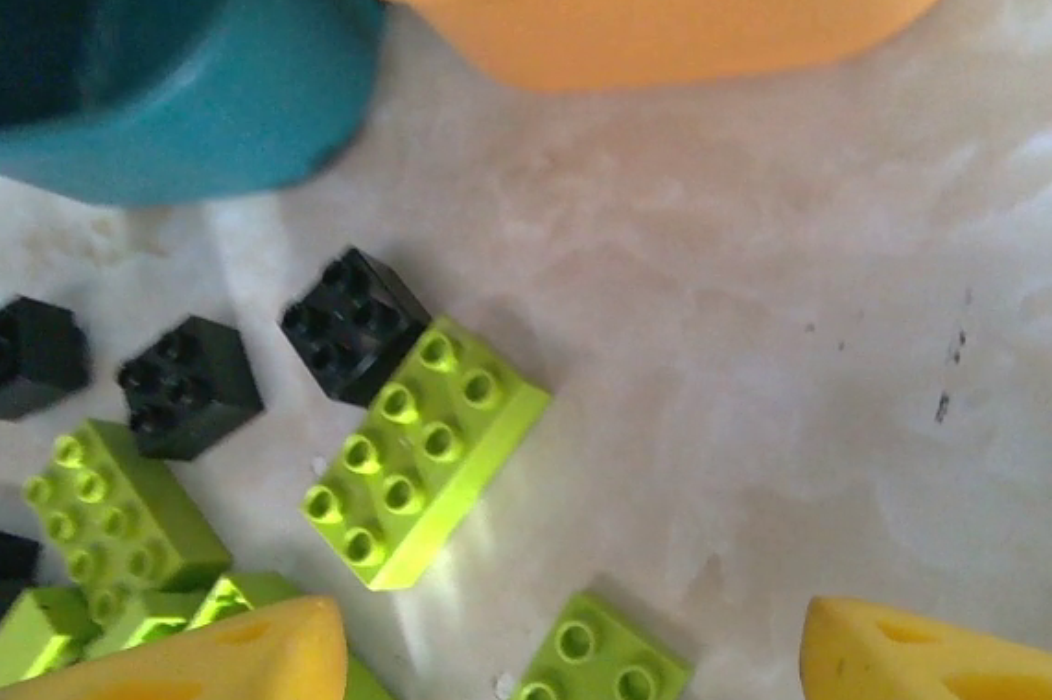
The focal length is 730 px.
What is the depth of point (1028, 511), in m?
0.148
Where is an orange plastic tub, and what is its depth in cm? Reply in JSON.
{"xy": [562, 0], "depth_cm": 15.1}
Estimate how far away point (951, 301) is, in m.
0.162
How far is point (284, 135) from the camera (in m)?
0.206
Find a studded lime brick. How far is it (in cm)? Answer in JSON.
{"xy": [129, 531], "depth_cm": 20.3}
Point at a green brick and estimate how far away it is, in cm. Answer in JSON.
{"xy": [452, 415], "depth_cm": 17.7}
